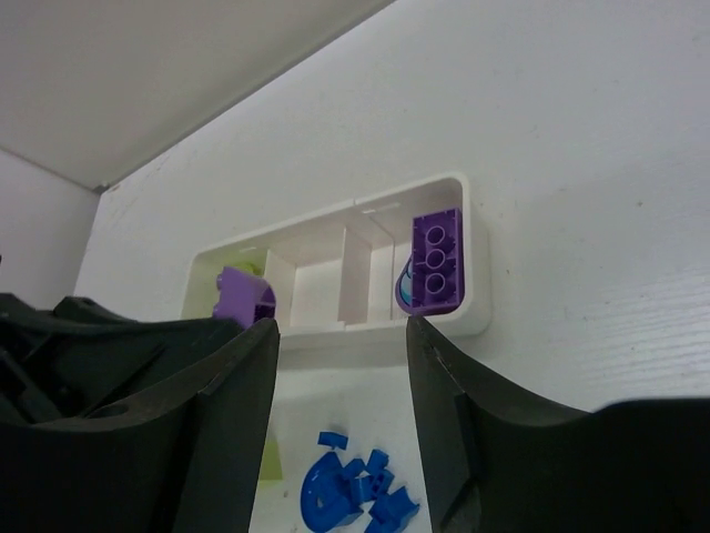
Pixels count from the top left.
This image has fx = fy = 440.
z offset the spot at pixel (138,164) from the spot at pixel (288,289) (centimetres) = 39
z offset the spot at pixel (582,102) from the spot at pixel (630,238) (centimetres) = 5
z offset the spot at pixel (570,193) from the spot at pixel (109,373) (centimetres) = 9
